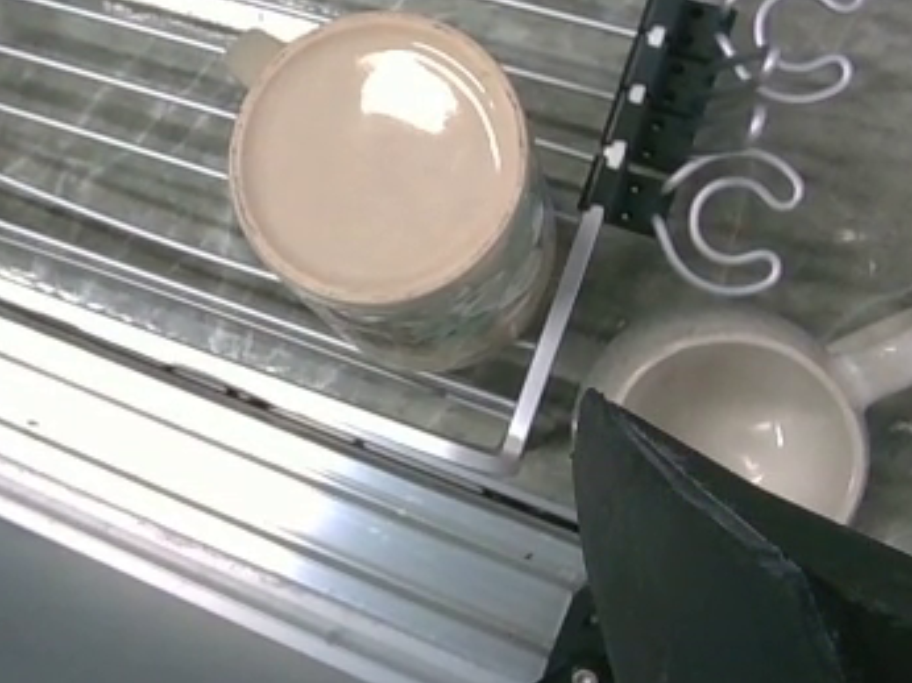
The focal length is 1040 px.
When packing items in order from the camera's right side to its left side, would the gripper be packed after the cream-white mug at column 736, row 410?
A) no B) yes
B
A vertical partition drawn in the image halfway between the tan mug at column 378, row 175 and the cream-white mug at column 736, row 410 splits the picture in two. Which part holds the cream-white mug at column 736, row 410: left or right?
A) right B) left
A
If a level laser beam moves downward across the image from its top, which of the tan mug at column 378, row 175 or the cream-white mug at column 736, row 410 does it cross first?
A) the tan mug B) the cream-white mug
A
